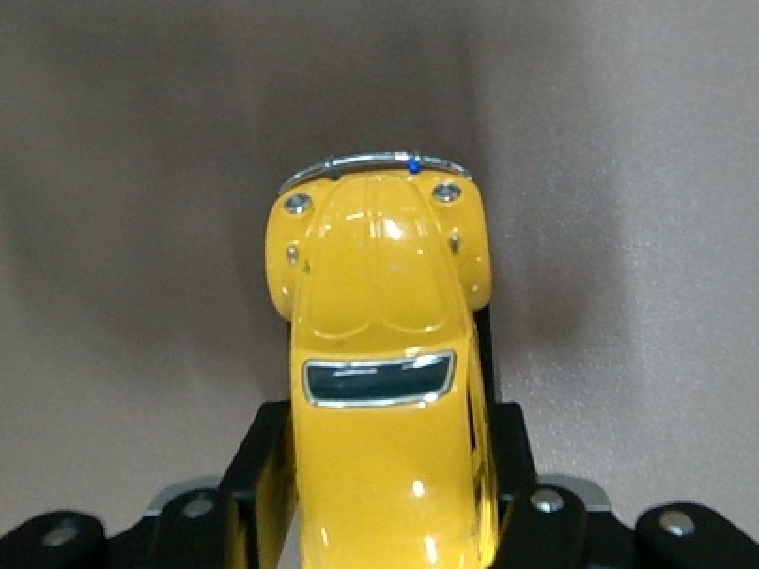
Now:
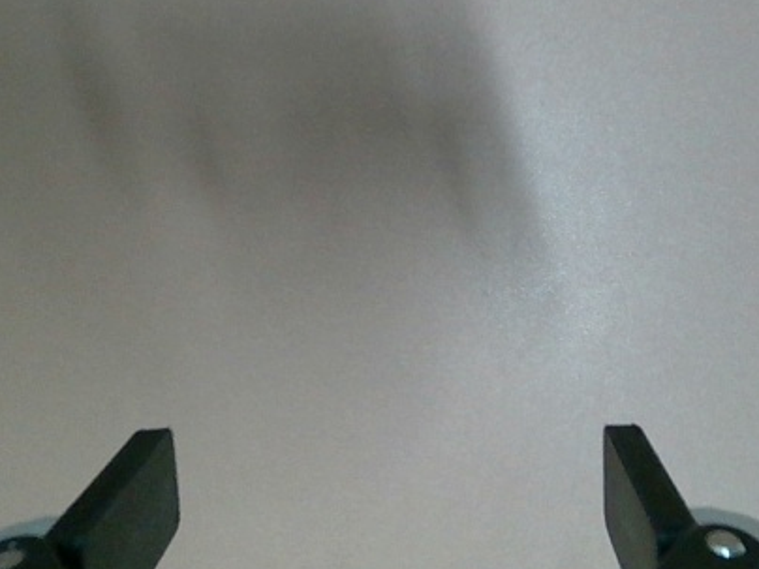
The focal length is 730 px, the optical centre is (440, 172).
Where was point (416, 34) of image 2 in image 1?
[547, 152]
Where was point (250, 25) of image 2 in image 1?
[262, 98]
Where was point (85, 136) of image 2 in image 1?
out of view
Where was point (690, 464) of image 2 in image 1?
out of view
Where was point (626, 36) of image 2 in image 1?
out of view
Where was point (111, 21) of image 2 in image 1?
[19, 59]
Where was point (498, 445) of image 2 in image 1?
out of view
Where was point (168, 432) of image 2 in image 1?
on the gripper
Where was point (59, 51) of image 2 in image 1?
out of view
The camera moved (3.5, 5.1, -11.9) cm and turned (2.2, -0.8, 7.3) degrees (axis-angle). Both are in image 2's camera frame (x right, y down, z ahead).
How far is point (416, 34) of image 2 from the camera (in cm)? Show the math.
In image 1: (547, 152)
Lens distortion: small
Without the rotation = (547, 152) rotated by (-2.2, 0.8, -7.3) degrees = (556, 166)
Parallax in x = 556 - 416 = 140 px
Pixels from centre = 556 - 440 = 116 px
Depth = (focal length · move right - pixels from centre · move ahead) / parallax = (730 · 3.5 - 116 · (-11.9)) / 140 = (2555 - (-1380.4)) / 140 = 3935.4 / 140 = 28.1 cm
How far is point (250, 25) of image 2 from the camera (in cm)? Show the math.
In image 1: (262, 98)
Lens distortion: small
Without the rotation = (262, 98) rotated by (-2.2, 0.8, -7.3) degrees = (267, 149)
Parallax in y = 149 - 25 = 124 px
Pixels from centre = 149 - 172 = -23 px
Depth = (focal length · move down - pixels from centre · move ahead) / parallax = (730 · 5.1 - (-23) · (-11.9)) / 124 = (3723 - 273.7) / 124 = 3449.3 / 124 = 27.8 cm
